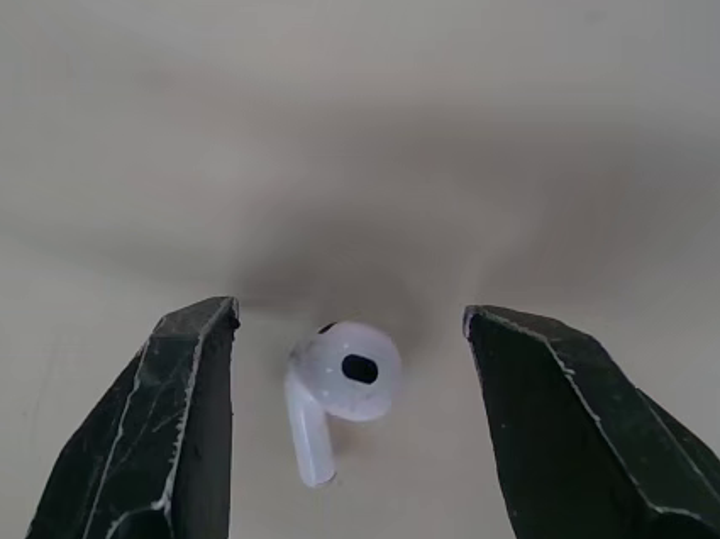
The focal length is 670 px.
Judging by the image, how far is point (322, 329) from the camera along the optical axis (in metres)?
0.108

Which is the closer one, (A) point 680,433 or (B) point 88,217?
(A) point 680,433

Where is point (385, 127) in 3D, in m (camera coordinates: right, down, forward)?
(0.004, -0.022, 0.104)

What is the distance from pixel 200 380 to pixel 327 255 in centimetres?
4.0

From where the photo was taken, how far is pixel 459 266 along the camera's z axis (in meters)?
0.110

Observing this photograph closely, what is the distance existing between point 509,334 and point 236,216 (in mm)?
47

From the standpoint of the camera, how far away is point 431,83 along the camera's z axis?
0.336ft

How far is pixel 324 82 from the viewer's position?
0.335ft

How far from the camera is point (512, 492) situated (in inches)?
3.48

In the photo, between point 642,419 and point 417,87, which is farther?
point 417,87

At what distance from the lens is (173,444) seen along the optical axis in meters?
0.064

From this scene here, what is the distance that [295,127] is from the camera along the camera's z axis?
0.104m

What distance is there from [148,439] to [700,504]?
0.174ft

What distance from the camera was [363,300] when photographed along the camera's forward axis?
11.1cm

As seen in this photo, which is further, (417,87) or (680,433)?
(417,87)

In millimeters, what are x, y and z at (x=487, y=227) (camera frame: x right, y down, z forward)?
(20, -7, 109)

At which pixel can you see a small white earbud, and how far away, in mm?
(344,373), 103 mm

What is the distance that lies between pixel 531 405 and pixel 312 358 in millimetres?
36
